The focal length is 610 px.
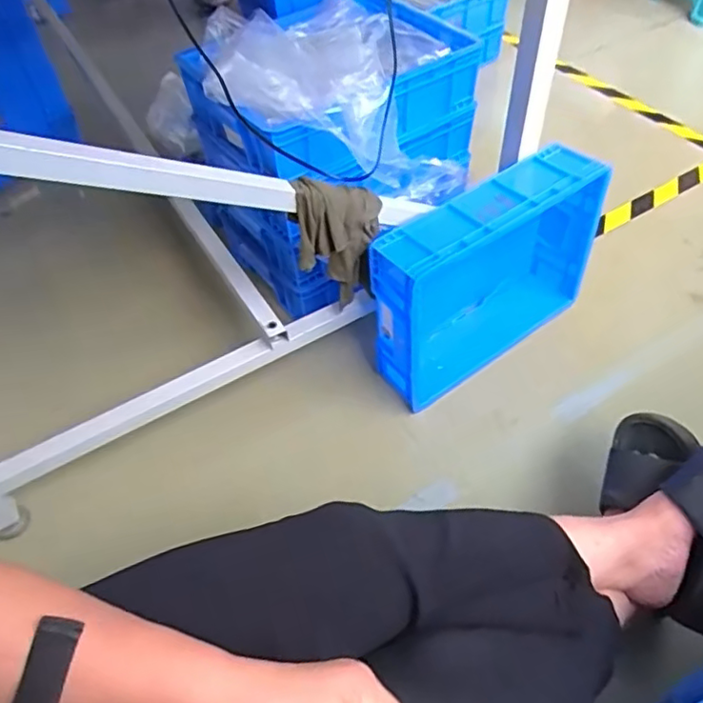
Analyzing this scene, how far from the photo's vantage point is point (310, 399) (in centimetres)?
105.7

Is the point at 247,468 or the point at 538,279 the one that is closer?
the point at 247,468

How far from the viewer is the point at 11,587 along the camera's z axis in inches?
14.70

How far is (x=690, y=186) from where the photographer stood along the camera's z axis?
135.2 centimetres

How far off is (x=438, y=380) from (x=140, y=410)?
0.48 m

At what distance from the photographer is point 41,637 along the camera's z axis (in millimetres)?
353

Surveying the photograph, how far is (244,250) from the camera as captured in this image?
1215mm

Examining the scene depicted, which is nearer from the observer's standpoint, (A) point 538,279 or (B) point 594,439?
(B) point 594,439

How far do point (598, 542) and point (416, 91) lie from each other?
671mm

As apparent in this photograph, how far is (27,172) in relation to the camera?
22.63 inches

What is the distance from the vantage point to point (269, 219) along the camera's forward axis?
0.98 m

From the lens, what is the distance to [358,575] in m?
0.53

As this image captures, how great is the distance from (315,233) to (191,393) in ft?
1.02

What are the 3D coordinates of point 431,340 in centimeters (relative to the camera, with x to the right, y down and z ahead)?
(14.6, -2.0, 110.5)

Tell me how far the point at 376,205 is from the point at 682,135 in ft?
3.33

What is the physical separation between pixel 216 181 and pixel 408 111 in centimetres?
37.6

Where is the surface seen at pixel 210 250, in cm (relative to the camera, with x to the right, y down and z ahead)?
(-23.9, -17.3, 103.3)

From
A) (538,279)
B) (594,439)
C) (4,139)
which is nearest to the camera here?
(4,139)

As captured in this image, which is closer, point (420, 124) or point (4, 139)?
point (4, 139)

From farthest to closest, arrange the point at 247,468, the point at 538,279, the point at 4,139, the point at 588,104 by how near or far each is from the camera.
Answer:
the point at 588,104 → the point at 538,279 → the point at 247,468 → the point at 4,139

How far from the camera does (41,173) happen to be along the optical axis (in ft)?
1.91

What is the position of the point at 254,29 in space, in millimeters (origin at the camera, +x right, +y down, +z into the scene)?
(-139, -464, 867)

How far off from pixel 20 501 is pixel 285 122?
2.276ft
